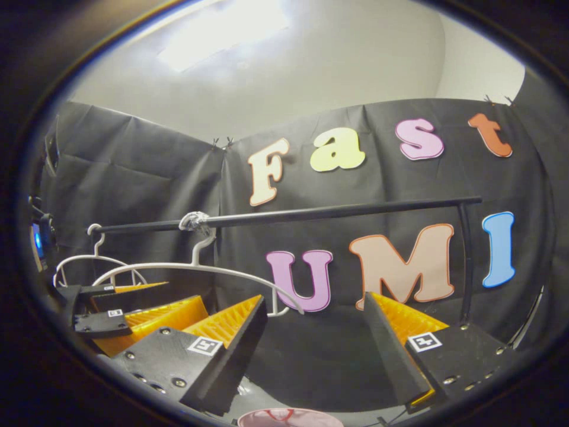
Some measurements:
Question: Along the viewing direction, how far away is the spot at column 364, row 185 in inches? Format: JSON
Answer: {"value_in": 25.6}

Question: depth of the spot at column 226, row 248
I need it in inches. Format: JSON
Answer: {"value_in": 37.0}

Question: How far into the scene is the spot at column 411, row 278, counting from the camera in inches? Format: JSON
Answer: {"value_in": 18.7}

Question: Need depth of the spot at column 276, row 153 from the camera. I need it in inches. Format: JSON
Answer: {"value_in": 37.0}

